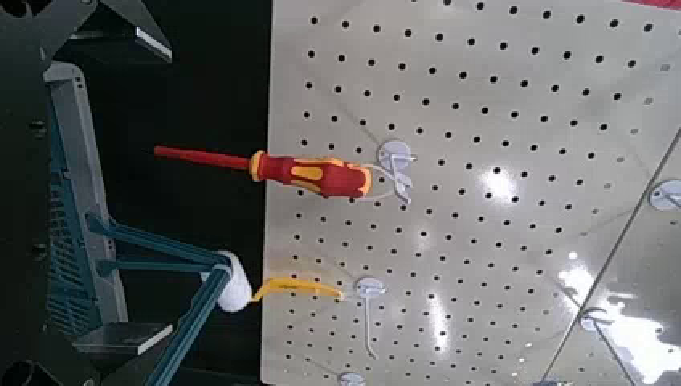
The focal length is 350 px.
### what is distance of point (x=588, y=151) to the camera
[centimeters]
34.6 cm.

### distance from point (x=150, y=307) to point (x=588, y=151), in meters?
0.577 m.

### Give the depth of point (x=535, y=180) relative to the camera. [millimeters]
362 mm.

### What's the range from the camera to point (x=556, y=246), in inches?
15.4 in.

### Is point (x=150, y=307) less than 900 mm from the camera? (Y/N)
Y.

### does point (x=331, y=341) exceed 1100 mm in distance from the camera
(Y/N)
N.

